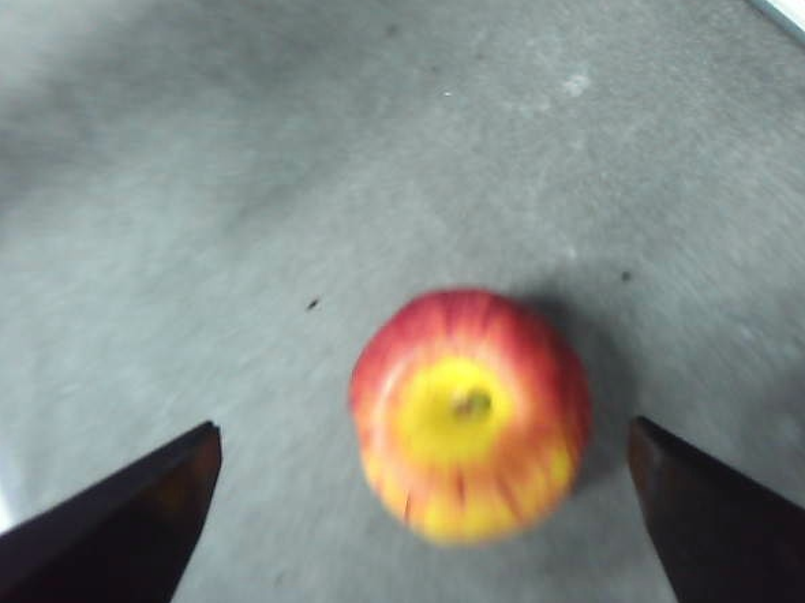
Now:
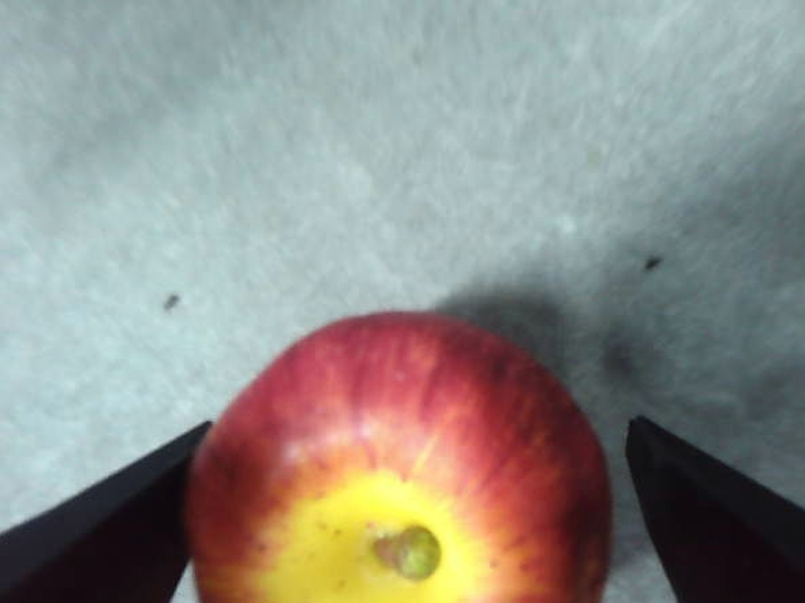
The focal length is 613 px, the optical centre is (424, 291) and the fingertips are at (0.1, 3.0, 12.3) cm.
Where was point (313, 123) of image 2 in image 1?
[408, 190]
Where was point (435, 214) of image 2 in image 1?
[486, 247]
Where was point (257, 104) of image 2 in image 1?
[372, 178]
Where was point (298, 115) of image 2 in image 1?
[398, 185]
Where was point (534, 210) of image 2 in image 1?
[550, 244]
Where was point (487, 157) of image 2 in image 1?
[520, 210]
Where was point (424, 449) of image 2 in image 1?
[483, 344]
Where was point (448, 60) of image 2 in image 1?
[495, 151]
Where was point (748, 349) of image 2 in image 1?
[687, 329]
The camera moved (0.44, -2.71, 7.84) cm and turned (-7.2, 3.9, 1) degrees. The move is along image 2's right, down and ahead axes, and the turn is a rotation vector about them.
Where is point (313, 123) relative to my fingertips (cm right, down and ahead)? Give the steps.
Same point in image 1: (408, 190)
Lens distortion: small
Without the rotation = (408, 190) rotated by (7.2, -3.9, -1) degrees = (362, 109)
Shift in x = 362 - 313 = 49 px
Pixels from centre = 362 - 424 = -62 px
Depth = (focal length · move right - pixels from centre · move ahead) / shift = (613 · 0.44 - (-62) · 7.84) / 49 = (269.72 - (-486.08)) / 49 = 755.8 / 49 = 15.4 cm
Right of the camera = (x - centre x) · depth / focal length = (313 - 424) · 15.4 / 613 = -2.8 cm
Down from the camera = (y - centre y) · depth / focal length = (123 - 291) · 15.4 / 613 = -4.2 cm
From the fingertips = (right, down, depth) - fingertips = (-2.8, -4.2, 15.4) - (0.1, 3.0, 12.3) = (-2.9, -7.2, 3.1) cm
Between the fingers? no
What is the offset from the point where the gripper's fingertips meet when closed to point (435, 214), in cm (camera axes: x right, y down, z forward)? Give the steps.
Same point in image 1: (486, 247)
Lens distortion: small
Without the rotation = (486, 247) rotated by (7.2, -3.9, -1) degrees = (443, 168)
Shift in y = 168 - 214 = -46 px
Pixels from centre = 168 - 291 = -123 px
Depth = (focal length · move down - pixels from centre · move ahead) / shift = (613 · (-2.71) - (-123) · 7.84) / (-46) = (-1661.23 - (-964.32)) / (-46) = -696.91 / (-46) = 15.2 cm
Right of the camera = (x - centre x) · depth / focal length = (435 - 424) · 15.2 / 613 = 0.3 cm
Down from the camera = (y - centre y) · depth / focal length = (214 - 291) · 15.2 / 613 = -1.9 cm
From the fingertips = (right, down, depth) - fingertips = (0.3, -1.9, 15.2) - (0.1, 3.0, 12.3) = (0.2, -4.9, 2.9) cm
Between the fingers? no
